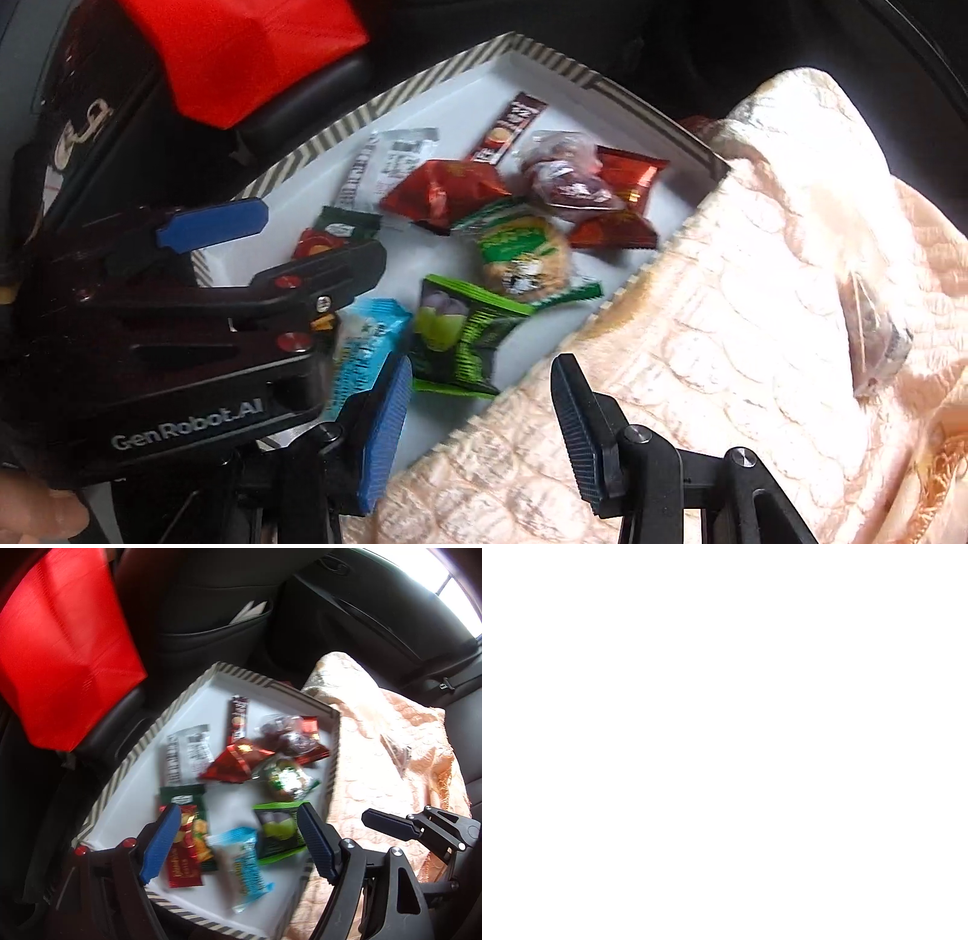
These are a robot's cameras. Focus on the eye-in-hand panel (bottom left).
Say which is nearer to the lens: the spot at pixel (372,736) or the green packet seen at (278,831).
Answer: Closer: the green packet seen at (278,831)
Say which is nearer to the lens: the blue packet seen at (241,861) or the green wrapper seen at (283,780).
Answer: Closer: the blue packet
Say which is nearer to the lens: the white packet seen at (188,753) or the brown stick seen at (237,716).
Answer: Closer: the white packet
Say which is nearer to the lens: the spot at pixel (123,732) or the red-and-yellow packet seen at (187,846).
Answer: Closer: the red-and-yellow packet seen at (187,846)
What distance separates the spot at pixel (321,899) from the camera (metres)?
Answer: The depth is 0.141 metres.
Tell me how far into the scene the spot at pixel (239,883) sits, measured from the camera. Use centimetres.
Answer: Looks like 14.1 centimetres.
